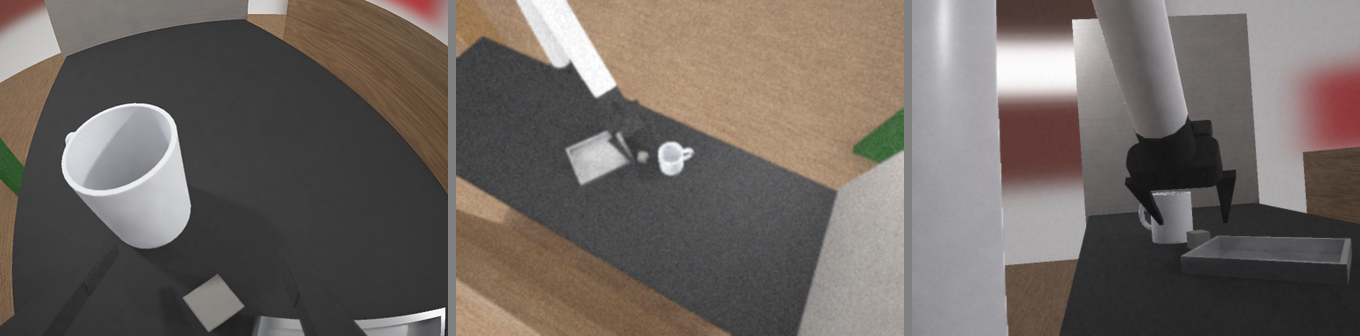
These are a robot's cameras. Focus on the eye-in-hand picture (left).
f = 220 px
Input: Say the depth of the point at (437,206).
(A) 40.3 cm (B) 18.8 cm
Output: B
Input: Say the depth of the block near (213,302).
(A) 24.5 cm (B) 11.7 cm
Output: B
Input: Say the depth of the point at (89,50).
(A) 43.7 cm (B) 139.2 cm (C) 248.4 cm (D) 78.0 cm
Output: A
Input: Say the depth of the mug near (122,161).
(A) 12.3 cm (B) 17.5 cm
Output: B
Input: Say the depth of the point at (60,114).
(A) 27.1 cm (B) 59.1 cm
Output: A
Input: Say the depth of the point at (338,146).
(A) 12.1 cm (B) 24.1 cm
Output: B
